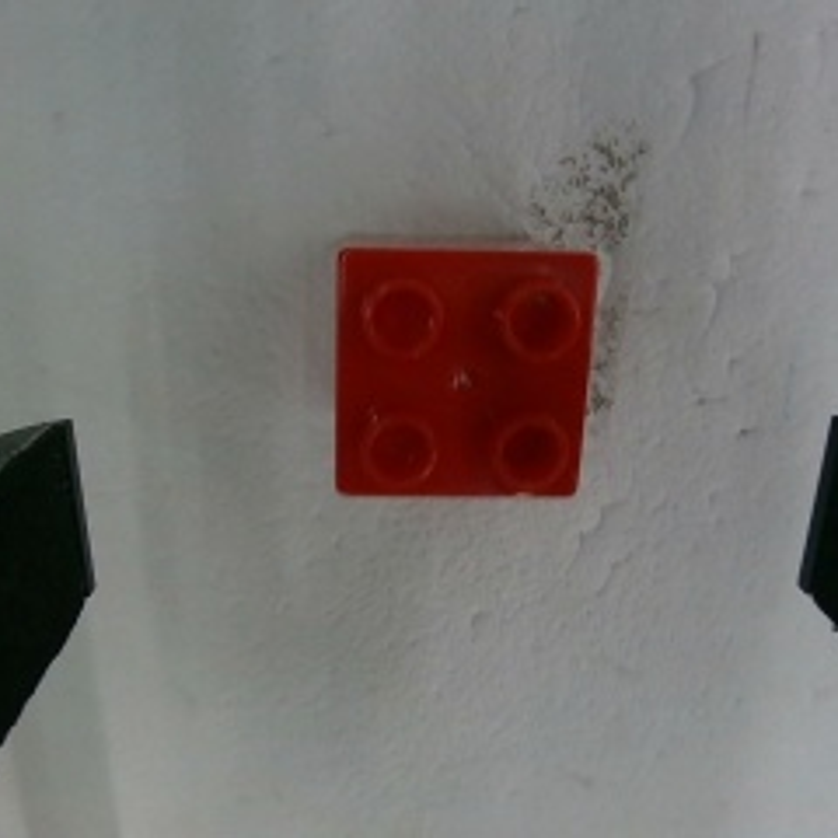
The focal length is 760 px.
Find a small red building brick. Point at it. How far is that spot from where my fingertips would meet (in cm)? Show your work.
Where the fingertips would meet: pixel (421, 477), depth ~ 11.2 cm
Small red building brick: pixel (466, 371), depth ~ 9.3 cm
Ahead = object depth - fingertip depth = 9.3 - 11.2 = -1.9 cm
Right of the fingertips ~ 0.4 cm
Down from the fingertips ~ -1.4 cm
Total distance = sqrt(ahead**2 + right**2 + down**2) = sqrt((-1.9)**2 + 0.4**2 + (-1.4)**2) = 2.4 cm
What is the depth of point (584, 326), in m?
0.091
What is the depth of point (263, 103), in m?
0.122
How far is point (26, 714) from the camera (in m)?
0.154
